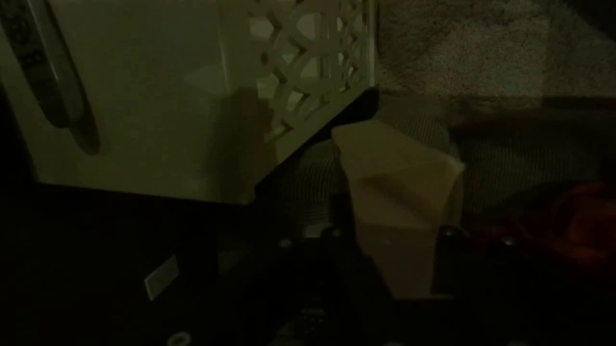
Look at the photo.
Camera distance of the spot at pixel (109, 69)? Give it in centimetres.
32cm.
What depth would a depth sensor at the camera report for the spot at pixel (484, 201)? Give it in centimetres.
57cm.
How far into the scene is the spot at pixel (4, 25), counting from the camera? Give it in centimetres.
31cm.
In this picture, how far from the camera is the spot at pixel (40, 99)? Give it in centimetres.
33cm.
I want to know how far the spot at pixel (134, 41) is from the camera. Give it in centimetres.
30cm.
